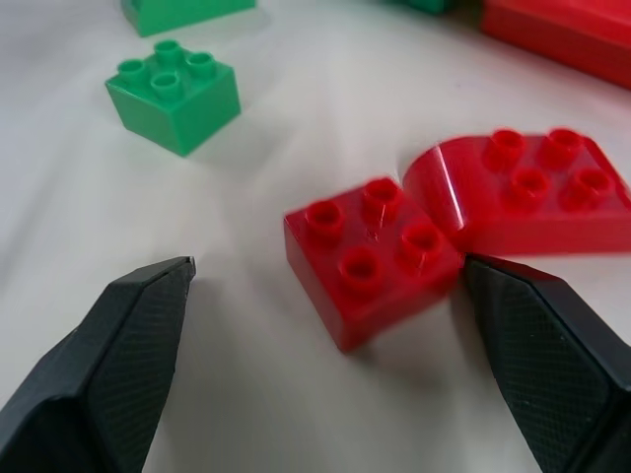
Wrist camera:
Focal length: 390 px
distance from camera to pixel [305, 349]? A rough figure will do. Answer: Its depth is about 4 inches.
depth from camera for pixel [165, 98]
A rough figure will do. Answer: Looks like 5 inches.
In this picture, how far from the camera is pixel [348, 373]? A rough figure will do. Answer: Estimated at 3 inches.
Depth estimate for pixel [409, 334], please. A rough figure will do. Answer: It's about 4 inches away.
What distance separates pixel [384, 247] from the camera? A rough figure will do. Answer: Roughly 3 inches.
What is the distance between the camera and pixel [226, 343]? A rough figure will do. Answer: It's 4 inches away.
